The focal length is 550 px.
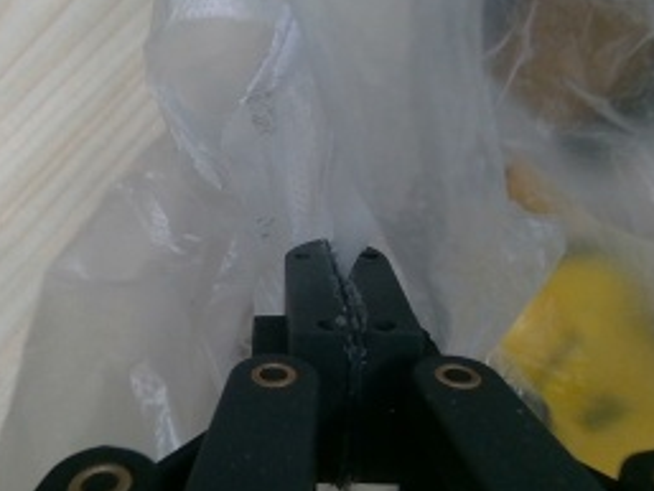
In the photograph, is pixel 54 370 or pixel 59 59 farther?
pixel 59 59

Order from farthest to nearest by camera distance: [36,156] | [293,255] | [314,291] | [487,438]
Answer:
[36,156] → [293,255] → [314,291] → [487,438]

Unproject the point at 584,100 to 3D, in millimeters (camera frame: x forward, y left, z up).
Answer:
(195, -87, 49)

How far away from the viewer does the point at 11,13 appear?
186 millimetres

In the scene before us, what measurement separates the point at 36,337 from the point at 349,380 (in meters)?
0.110

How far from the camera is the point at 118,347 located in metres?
0.147

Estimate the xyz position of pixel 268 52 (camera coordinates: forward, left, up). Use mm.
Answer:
(162, 18, 57)

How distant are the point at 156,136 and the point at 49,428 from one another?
0.093m

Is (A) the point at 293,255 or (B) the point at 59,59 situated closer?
(A) the point at 293,255

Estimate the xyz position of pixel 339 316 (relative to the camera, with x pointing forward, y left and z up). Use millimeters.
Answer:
(86, -2, -11)

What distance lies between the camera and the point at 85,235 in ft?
0.528

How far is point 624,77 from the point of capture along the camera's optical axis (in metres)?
0.198

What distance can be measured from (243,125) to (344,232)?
5.1cm

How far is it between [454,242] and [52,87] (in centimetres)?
13.8

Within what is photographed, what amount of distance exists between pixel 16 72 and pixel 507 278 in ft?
0.551

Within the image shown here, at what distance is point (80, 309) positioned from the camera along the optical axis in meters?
0.153

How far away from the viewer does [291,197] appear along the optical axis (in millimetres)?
139

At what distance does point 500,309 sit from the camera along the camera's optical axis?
14.3 cm

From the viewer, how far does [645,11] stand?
0.202 metres

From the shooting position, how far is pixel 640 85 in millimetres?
199

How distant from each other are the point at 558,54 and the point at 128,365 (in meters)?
0.172

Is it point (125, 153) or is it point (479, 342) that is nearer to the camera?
point (479, 342)

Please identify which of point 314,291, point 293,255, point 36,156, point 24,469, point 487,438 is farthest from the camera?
point 36,156
